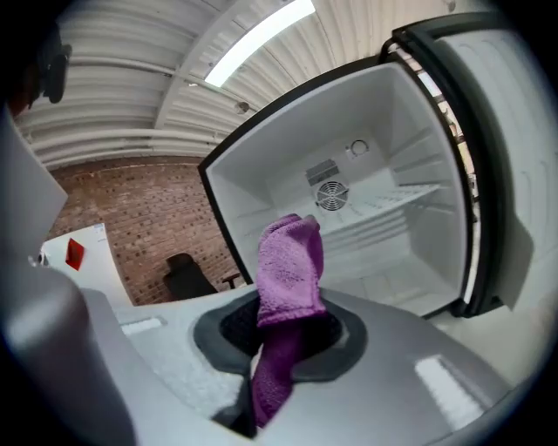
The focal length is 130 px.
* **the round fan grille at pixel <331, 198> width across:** 78mm.
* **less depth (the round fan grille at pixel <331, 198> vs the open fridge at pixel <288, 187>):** The round fan grille.
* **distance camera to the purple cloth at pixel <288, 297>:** 73mm.
